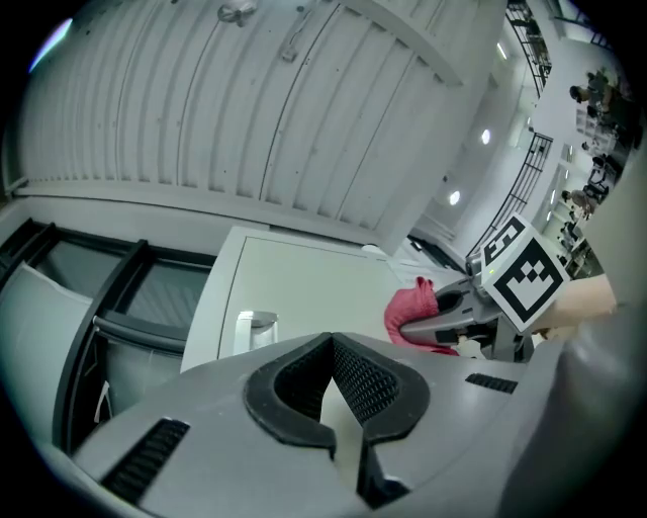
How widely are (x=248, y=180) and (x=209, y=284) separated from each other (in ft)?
4.006

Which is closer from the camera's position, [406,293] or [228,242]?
[406,293]

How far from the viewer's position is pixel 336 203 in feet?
4.506

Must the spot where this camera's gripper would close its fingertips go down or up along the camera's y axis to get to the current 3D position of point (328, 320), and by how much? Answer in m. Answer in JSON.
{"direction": "down", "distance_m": 0.022}

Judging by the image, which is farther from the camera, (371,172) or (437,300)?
(371,172)

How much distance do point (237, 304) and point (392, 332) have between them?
0.199 metres

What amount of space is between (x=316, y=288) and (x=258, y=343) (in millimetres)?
107

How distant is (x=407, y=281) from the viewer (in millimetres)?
333

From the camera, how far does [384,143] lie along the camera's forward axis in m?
1.090

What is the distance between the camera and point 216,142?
32.02 inches

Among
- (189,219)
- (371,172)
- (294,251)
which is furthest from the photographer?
(371,172)

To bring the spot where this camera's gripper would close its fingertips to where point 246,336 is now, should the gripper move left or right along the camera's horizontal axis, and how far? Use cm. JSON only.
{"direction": "left", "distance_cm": 8.3}

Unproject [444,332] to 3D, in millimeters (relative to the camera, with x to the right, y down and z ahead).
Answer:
(126, 79, 131)

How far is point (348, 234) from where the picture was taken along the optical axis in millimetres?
1428

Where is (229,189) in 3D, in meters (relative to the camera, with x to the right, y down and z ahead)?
(-0.781, -0.554, 1.060)

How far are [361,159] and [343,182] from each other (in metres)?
0.254

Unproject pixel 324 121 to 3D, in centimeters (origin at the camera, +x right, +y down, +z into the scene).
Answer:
(-2.0, -101.1, 91.6)

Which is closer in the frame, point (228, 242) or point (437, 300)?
point (437, 300)

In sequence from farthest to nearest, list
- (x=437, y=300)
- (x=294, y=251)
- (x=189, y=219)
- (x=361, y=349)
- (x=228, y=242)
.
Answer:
(x=189, y=219) > (x=294, y=251) > (x=228, y=242) > (x=437, y=300) > (x=361, y=349)

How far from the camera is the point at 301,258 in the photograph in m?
0.255

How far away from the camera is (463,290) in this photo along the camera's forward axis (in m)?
0.149

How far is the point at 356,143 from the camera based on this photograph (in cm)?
106.1

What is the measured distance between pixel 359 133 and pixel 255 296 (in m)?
1.387

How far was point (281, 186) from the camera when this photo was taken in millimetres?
1163

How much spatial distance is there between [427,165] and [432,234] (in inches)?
183.63

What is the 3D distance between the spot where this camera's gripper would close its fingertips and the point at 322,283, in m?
0.118

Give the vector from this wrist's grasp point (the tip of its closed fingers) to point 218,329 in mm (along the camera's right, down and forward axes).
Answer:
(-109, 13, 9)
